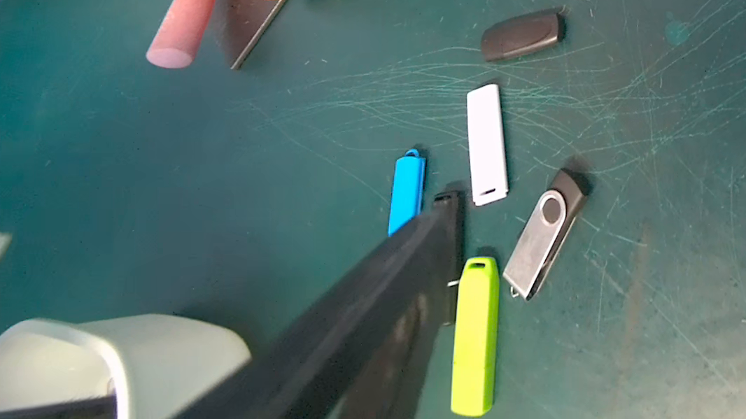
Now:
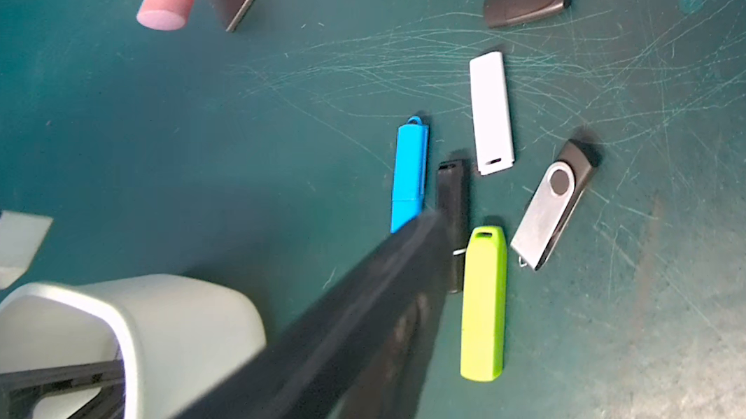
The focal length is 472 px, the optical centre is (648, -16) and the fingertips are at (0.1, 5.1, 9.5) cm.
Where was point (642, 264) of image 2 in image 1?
[631, 292]
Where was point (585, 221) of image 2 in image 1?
[576, 250]
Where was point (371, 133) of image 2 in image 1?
[370, 166]
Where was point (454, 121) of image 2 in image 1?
[450, 153]
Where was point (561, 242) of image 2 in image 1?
[552, 271]
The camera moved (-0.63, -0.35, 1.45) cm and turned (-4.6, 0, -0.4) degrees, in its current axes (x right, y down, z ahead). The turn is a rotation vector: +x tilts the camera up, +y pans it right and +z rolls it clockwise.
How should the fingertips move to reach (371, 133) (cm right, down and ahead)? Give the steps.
Same point in image 1: (370, 166)
Lens distortion: small, but non-square pixels can throw off triangulation
Estimated depth ~ 28.5 cm
Right of the camera ~ -16.7 cm
Down from the camera ~ 8.4 cm
Offset = (right, down, depth) - fingertips = (-16.7, 8.4, 28.5) - (0.1, 5.1, 9.5) = (-16.8, 3.3, 19.0) cm
Between the fingers? no
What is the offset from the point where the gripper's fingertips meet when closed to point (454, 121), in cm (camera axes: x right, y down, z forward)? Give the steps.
Same point in image 1: (450, 153)
Lens distortion: small, but non-square pixels can throw off triangulation
Estimated depth ~ 26.7 cm
Right of the camera ~ -11.0 cm
Down from the camera ~ 7.2 cm
Offset = (right, down, depth) - fingertips = (-11.0, 7.2, 26.7) - (0.1, 5.1, 9.5) = (-11.1, 2.1, 17.2) cm
Between the fingers? no
